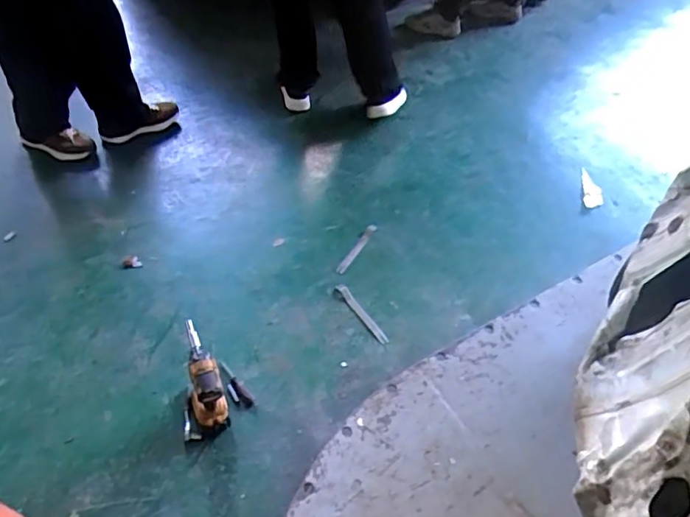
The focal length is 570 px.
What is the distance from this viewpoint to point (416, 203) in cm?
194.7

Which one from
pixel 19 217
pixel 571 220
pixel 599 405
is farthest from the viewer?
pixel 571 220

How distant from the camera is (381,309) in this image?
5.497 feet

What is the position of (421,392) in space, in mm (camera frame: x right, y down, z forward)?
(180, 317, 1343)

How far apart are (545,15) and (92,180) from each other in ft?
6.864

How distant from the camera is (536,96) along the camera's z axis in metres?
2.377

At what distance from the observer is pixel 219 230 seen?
177.5 cm

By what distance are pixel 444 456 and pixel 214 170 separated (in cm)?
120.1

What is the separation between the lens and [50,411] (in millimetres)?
1378

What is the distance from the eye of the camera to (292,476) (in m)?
1.384

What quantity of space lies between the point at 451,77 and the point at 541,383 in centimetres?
147.1

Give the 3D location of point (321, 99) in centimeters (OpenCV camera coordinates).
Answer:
(-9.0, -61.8, 221.9)

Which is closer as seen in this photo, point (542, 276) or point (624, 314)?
point (624, 314)

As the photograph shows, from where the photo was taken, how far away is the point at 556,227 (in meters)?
1.990

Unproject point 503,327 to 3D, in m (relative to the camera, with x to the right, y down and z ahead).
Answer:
(0.400, 0.174, 1.437)

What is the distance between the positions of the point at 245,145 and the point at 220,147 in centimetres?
8.7

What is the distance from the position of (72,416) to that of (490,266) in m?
1.206

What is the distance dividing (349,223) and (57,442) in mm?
1024

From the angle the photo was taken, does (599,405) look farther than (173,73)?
No

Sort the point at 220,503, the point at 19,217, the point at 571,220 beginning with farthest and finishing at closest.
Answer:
1. the point at 571,220
2. the point at 19,217
3. the point at 220,503

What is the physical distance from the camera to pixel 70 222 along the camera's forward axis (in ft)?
5.465

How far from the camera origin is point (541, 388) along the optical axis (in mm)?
1318

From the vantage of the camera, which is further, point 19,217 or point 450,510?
point 19,217
